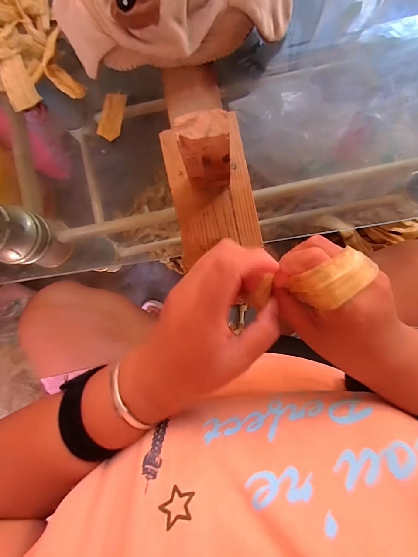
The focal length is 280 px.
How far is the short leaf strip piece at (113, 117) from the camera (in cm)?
33.7
